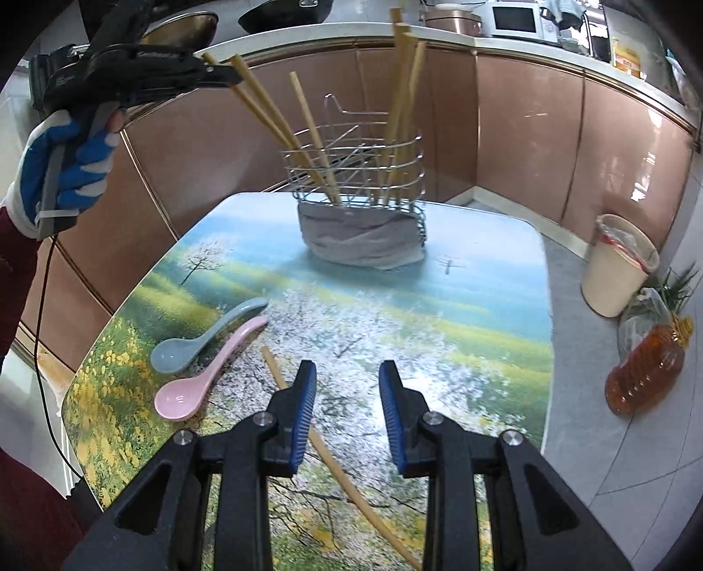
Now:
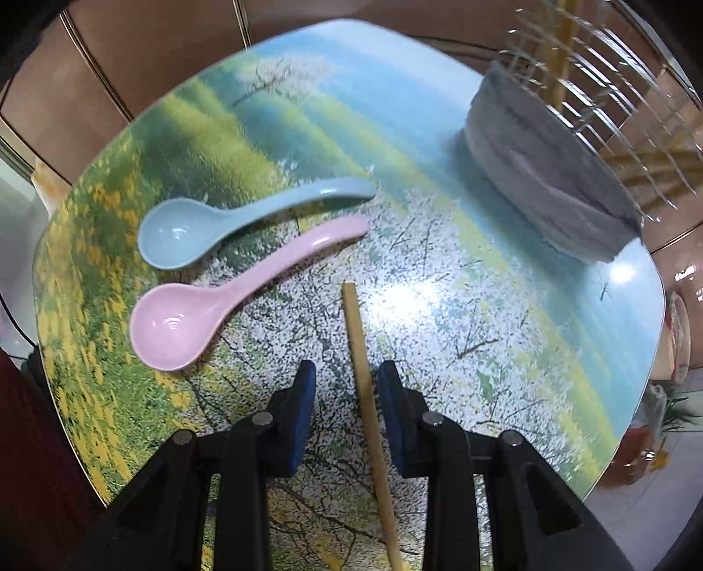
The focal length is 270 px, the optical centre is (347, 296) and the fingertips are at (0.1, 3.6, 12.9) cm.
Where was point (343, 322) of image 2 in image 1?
[268, 367]
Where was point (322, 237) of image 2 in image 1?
[245, 329]
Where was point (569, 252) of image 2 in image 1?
[398, 264]
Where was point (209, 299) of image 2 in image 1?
[197, 381]
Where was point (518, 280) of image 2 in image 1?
[364, 301]
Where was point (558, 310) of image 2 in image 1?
[403, 301]
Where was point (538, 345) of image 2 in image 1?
[395, 327]
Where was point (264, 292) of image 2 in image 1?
[225, 371]
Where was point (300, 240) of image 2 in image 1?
[235, 335]
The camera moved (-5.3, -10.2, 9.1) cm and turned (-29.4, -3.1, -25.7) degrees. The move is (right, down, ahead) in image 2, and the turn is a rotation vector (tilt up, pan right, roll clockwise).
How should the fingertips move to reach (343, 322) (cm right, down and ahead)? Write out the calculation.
In image 1: (268, 367)
Lens distortion: small
With the camera's turn undone = (268, 367) rotated by (29.4, 3.1, 25.7) degrees = (290, 191)
Shift in y = 191 - 322 = -131 px
Pixels from centre = 191 - 296 = -105 px
Depth = (focal length * move down - pixels from centre * move ahead) / shift = (270 * (-10.2) - (-105) * 9.1) / (-131) = (-2754 - (-955.5)) / (-131) = -1798.5 / (-131) = 13.7 cm
Right of the camera = (x - centre x) * depth / focal length = (343 - 347) * 13.7 / 270 = -0.2 cm
Down from the camera = (y - centre y) * depth / focal length = (322 - 296) * 13.7 / 270 = 1.3 cm
From the fingertips = (right, down, depth) - fingertips = (-0.2, 1.3, 13.7) - (0.1, 3.6, 12.9) = (-0.3, -2.3, 0.8) cm
Between the fingers? no
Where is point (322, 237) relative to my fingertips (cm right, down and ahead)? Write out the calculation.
In image 1: (245, 329)
Lens distortion: small
With the camera's turn undone = (245, 329) rotated by (29.4, 3.1, 25.7) degrees = (279, 139)
Shift in y = 139 - 237 = -98 px
Pixels from centre = 139 - 296 = -157 px
Depth = (focal length * move down - pixels from centre * move ahead) / shift = (270 * (-10.2) - (-157) * 9.1) / (-98) = (-2754 - (-1428.7)) / (-98) = -1325.3 / (-98) = 13.5 cm
Right of the camera = (x - centre x) * depth / focal length = (322 - 347) * 13.5 / 270 = -1.2 cm
Down from the camera = (y - centre y) * depth / focal length = (237 - 296) * 13.5 / 270 = -3.0 cm
From the fingertips = (right, down, depth) - fingertips = (-1.2, -3.0, 13.5) - (0.1, 3.6, 12.9) = (-1.3, -6.6, 0.6) cm
Between the fingers? no
